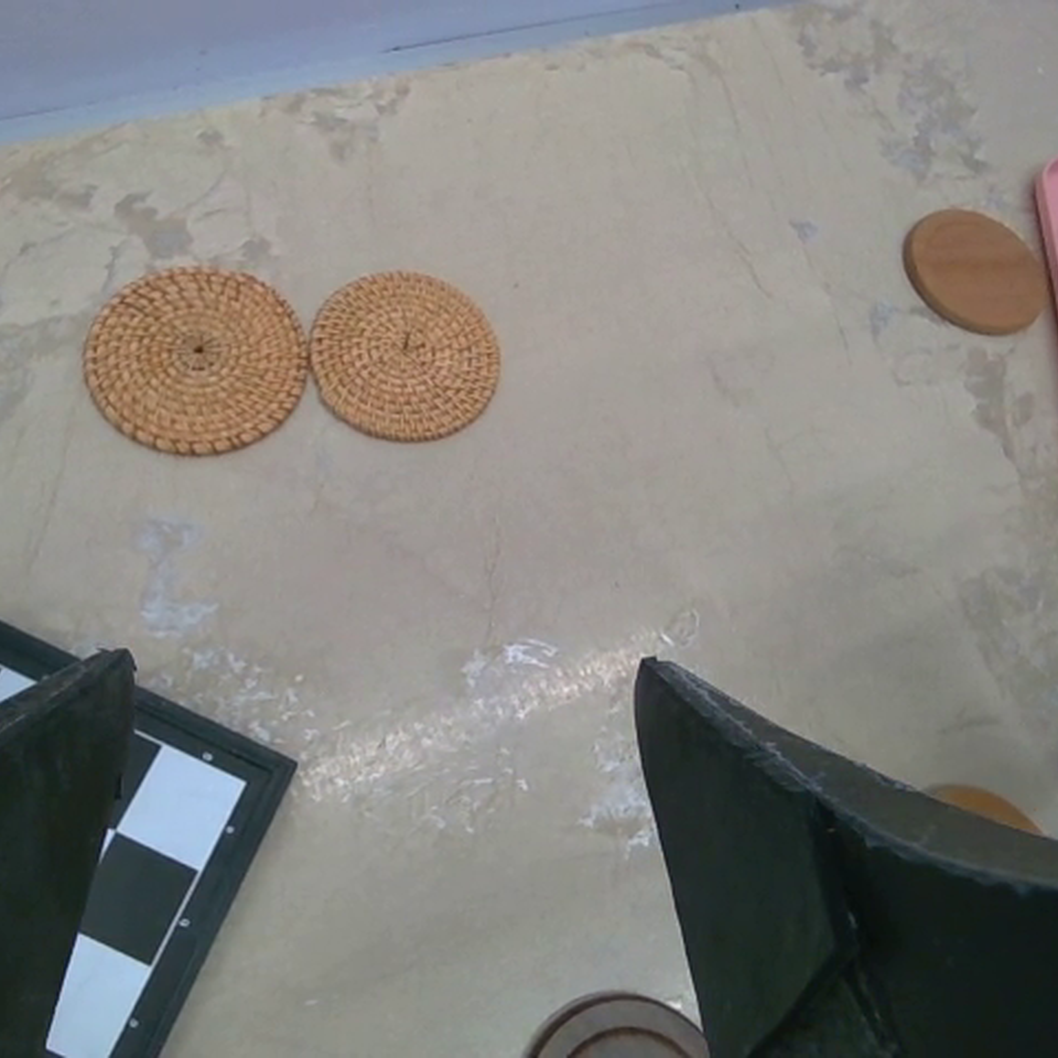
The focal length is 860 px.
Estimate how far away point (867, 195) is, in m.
0.538
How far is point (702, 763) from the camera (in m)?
0.114
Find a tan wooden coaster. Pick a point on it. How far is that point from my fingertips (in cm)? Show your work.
Where the fingertips would meet: pixel (383, 678), depth ≈ 14.8 cm
Tan wooden coaster: pixel (973, 270), depth ≈ 51.9 cm
Ahead = object depth − fingertip depth = 51.9 − 14.8 = 37.1 cm
Right of the fingertips ≈ 33.9 cm
Down from the fingertips ≈ -18.7 cm
Distance = √(ahead² + right² + down²) = √(37.1² + 33.9² + (-18.7)²) = 53.6 cm
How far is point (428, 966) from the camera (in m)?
0.338
